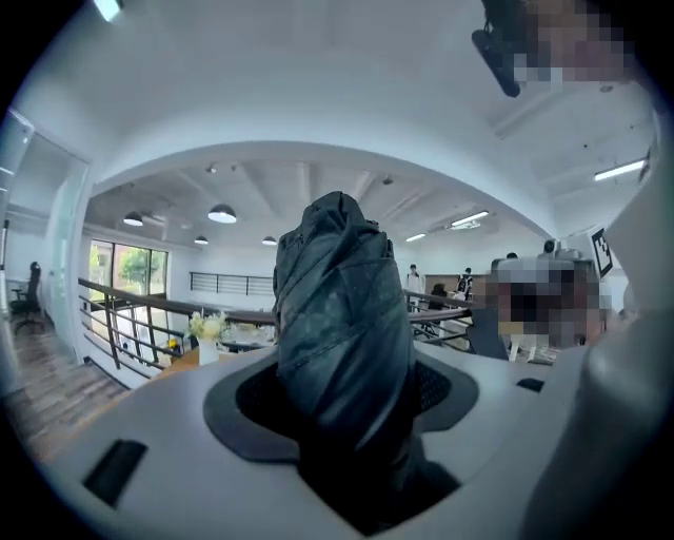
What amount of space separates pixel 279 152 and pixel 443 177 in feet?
5.097

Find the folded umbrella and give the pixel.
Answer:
(338, 307)

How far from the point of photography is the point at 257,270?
22.803 feet

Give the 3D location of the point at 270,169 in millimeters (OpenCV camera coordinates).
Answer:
(-1768, -2575, 3575)

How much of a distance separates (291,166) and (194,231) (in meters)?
5.260

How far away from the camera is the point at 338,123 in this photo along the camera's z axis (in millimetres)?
1078

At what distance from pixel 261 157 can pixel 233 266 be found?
7013mm

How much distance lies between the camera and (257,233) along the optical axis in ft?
22.174

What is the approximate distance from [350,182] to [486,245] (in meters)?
5.168

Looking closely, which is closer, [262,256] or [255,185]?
[255,185]

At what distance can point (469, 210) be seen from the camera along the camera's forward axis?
426.0 centimetres

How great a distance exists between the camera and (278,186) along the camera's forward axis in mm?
4421

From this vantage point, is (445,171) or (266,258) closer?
(445,171)

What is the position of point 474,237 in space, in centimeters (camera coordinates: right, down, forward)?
(512.4, -115.0, 488.8)

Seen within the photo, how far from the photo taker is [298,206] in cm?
589.2

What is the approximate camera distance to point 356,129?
3.612 feet

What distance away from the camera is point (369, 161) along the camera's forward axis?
124.8 cm

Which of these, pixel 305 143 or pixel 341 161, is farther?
pixel 341 161
